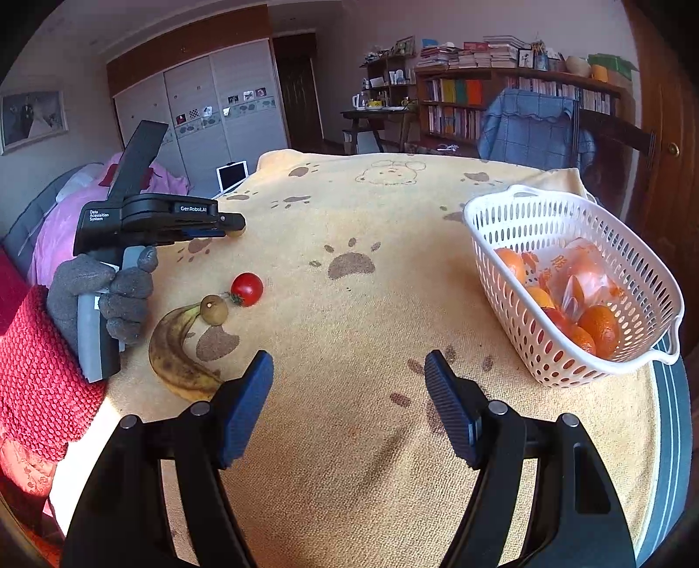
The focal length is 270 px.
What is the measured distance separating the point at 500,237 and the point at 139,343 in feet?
1.14

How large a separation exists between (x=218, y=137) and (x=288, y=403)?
388.6cm

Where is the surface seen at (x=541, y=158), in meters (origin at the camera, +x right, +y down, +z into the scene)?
(0.880, -0.575, 0.872)

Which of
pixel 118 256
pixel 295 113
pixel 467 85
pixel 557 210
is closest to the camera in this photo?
pixel 118 256

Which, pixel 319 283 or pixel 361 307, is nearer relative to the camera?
pixel 361 307

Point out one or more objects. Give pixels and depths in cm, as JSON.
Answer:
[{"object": "basket", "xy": [569, 279], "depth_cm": 14.6}]

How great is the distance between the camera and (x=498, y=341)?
0.539ft

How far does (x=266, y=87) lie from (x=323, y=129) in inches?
87.78

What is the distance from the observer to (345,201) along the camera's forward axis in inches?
13.58

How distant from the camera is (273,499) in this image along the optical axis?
0.11 m

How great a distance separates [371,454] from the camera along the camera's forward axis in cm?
12.6

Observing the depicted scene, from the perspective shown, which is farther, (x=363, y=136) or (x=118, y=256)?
(x=363, y=136)

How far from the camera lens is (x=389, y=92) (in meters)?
2.12

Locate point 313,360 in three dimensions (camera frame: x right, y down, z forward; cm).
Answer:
(-2.3, 5.1, 18.0)

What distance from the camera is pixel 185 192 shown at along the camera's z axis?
1936mm

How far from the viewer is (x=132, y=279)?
16.3 cm

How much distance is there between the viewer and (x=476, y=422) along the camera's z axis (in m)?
0.07

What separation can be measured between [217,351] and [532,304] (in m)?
0.21
